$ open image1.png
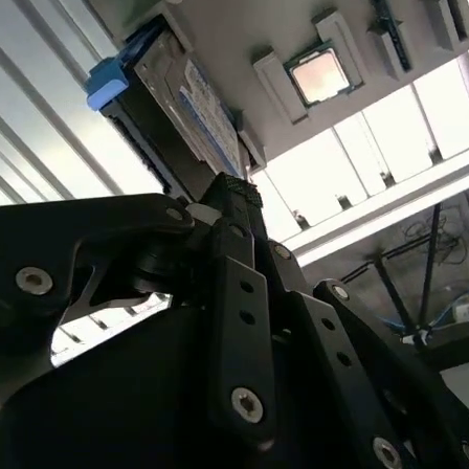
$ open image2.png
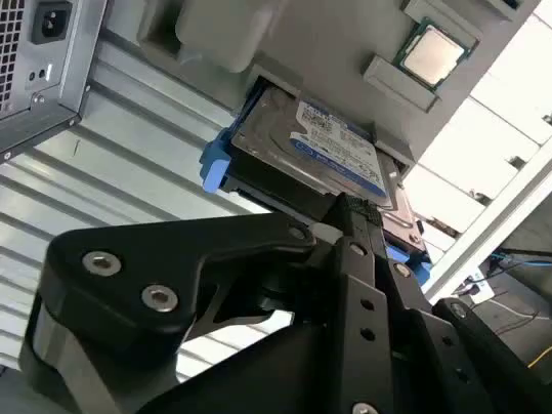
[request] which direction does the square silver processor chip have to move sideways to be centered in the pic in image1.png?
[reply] Left.
